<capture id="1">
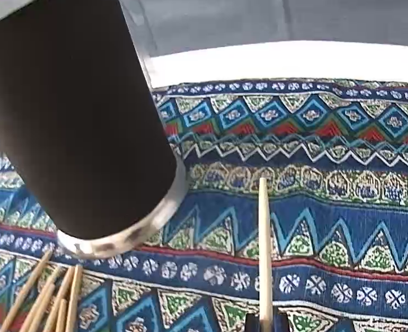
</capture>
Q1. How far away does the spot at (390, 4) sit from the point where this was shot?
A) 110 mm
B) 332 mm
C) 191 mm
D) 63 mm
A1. B

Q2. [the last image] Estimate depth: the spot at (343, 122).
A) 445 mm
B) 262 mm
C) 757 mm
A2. B

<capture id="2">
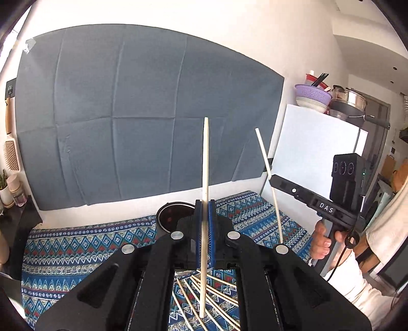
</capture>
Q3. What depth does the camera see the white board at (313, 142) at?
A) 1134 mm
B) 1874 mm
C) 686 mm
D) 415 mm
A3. C

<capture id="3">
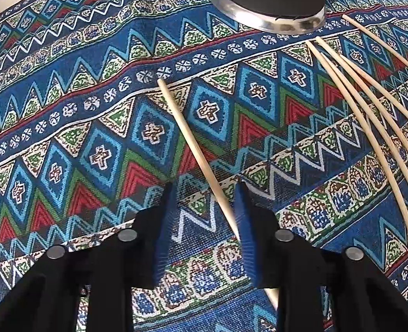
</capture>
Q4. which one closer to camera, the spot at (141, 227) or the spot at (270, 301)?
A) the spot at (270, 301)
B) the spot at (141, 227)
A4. B

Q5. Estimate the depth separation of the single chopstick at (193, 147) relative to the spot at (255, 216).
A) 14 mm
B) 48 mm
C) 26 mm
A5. B

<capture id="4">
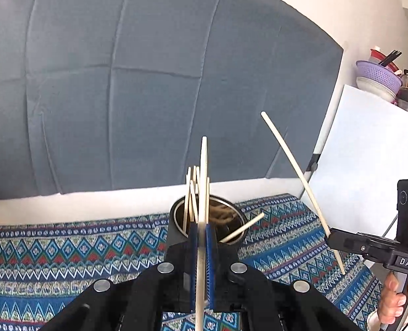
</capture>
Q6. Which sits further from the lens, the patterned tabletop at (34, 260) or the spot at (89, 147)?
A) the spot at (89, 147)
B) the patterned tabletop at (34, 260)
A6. A

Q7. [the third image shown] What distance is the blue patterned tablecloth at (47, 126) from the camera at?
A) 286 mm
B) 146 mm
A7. B

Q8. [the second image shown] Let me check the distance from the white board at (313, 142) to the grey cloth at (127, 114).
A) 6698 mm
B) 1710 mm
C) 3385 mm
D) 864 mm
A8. D

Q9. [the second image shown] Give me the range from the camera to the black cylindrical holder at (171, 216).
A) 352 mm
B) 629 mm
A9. A

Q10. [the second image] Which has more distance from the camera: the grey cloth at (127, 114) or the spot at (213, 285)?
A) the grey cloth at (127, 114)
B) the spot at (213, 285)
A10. A

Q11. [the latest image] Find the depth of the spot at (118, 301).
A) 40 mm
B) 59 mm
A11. B

